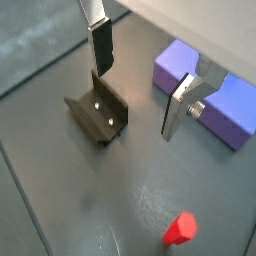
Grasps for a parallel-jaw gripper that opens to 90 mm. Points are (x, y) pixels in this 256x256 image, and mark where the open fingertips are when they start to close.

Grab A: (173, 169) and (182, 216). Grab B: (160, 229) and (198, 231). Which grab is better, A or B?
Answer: B

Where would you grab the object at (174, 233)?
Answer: [[170, 208], [189, 254]]

